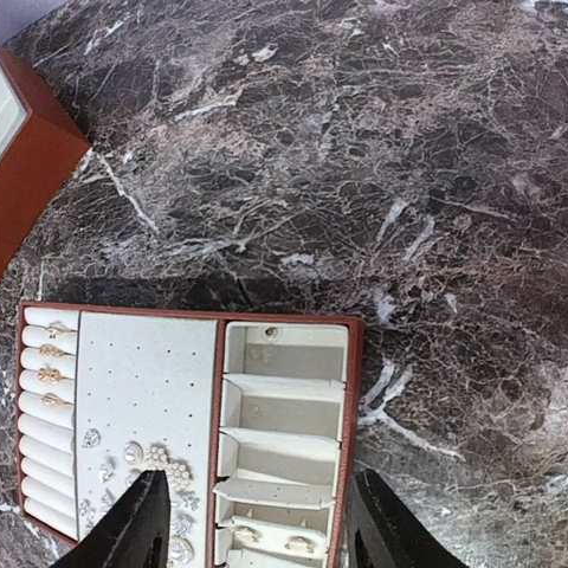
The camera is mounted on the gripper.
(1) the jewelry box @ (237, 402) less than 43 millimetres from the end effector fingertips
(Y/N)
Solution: N
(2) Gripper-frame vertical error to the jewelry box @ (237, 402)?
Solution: down by 43 millimetres
